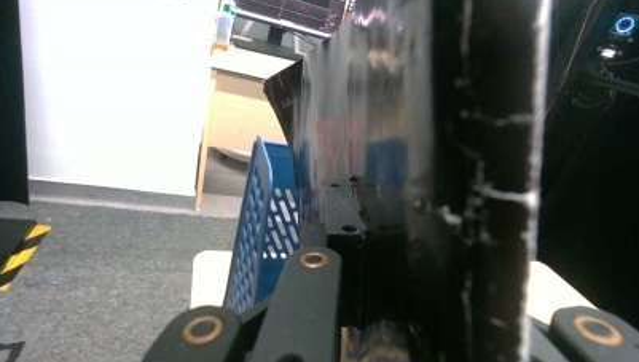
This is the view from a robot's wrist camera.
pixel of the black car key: no black car key in view
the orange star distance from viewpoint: no orange star visible
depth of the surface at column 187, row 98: 1.45 m
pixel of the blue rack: column 266, row 216
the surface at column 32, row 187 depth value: 1.46 m
